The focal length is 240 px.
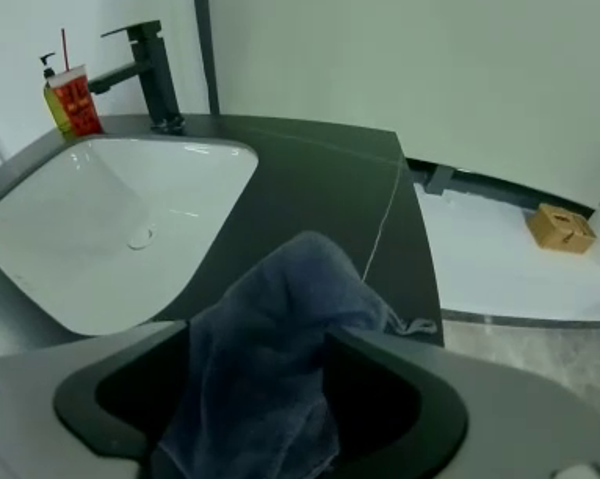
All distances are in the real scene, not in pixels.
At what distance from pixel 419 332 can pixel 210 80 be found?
0.781 meters

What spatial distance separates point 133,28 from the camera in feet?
0.680

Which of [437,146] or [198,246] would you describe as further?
[437,146]

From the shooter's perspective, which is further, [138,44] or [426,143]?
[426,143]

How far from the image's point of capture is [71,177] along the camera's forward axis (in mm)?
311

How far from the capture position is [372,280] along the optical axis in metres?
0.177

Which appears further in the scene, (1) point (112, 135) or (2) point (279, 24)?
(2) point (279, 24)

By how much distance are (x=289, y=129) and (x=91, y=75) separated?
612mm

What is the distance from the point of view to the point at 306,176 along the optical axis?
0.262 metres

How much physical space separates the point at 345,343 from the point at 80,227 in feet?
1.492

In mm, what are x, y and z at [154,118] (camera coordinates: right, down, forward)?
(-246, -208, 322)

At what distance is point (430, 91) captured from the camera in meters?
0.534

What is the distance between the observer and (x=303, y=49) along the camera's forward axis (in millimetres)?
511

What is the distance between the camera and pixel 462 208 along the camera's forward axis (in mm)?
732

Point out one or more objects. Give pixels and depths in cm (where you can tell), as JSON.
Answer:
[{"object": "dark blue cloth", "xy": [273, 381]}, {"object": "soap bottle", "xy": [49, 93]}, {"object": "black faucet", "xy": [151, 68], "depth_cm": 25.5}]

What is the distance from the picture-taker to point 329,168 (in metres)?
0.275

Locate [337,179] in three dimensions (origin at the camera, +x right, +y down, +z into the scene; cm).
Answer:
(4.3, -6.7, 26.0)

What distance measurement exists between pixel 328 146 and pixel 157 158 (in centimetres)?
28.0
